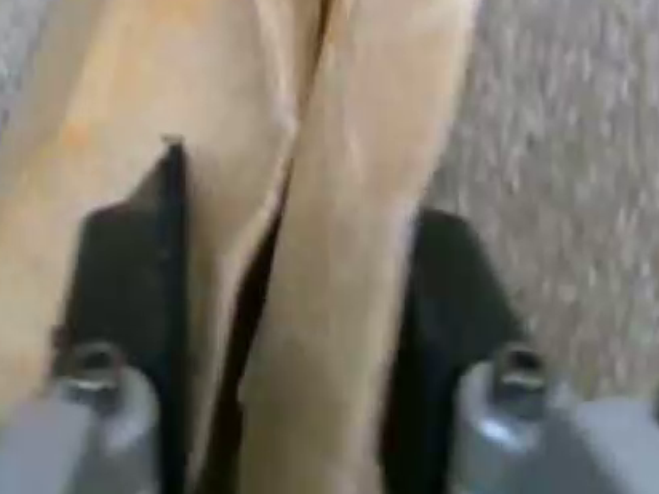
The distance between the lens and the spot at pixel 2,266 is 4.6 inches.
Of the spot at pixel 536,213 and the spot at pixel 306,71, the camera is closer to the spot at pixel 306,71.
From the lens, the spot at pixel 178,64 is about 5.0 inches away.
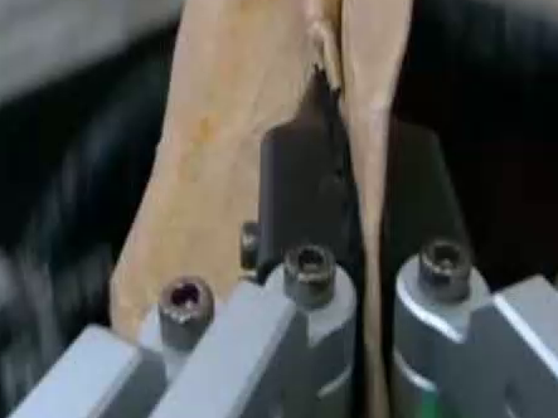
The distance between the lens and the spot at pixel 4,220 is 22.9 inches.
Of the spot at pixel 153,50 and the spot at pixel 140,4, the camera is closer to the spot at pixel 140,4.
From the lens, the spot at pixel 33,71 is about 19.6 inches away.
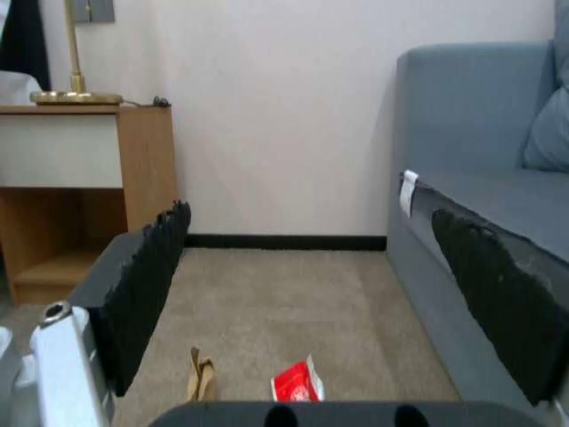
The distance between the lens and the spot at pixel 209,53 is 42.1 inches.
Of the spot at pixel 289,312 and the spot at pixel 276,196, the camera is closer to the spot at pixel 289,312.
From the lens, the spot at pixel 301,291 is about 36.6 inches away.
